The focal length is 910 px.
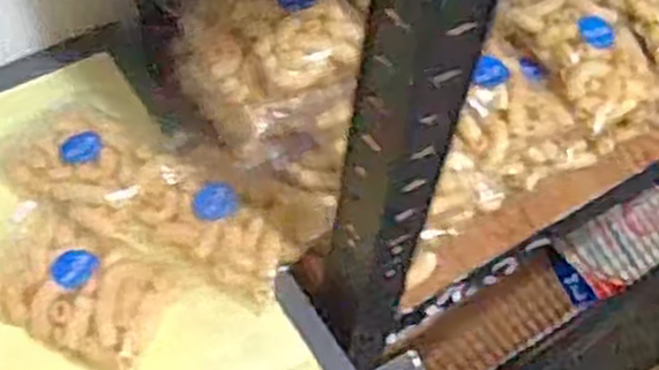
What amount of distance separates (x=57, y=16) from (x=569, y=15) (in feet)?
1.268

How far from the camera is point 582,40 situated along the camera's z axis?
0.658 metres

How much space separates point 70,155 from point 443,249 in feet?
0.860

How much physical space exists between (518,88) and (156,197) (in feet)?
0.849

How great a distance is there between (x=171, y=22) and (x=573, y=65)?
0.289 meters

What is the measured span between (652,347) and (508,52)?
18.48 inches

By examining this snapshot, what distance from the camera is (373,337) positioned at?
0.625 metres

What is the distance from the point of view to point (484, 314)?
1.001 metres

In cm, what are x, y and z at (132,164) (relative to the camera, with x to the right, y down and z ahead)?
(-13.3, -1.4, 61.4)

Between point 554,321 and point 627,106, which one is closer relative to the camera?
point 627,106

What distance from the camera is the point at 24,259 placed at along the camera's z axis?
581mm

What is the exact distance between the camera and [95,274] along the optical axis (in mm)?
572

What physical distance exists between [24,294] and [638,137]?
0.468 metres

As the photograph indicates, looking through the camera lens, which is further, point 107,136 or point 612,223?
point 612,223

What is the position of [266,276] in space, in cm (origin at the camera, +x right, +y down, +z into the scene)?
(-4.1, 5.9, 58.5)

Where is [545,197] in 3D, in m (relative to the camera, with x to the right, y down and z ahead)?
(0.164, 0.010, 0.697)

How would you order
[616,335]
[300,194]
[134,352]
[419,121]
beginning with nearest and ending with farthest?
[419,121] → [134,352] → [300,194] → [616,335]

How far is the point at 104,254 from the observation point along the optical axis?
1.954ft

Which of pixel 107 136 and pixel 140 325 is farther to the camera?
pixel 107 136

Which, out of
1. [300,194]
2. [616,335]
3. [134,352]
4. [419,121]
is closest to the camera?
[419,121]

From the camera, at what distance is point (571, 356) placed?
0.990 m

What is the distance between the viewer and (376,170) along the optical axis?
18.27 inches

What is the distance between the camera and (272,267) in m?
0.584
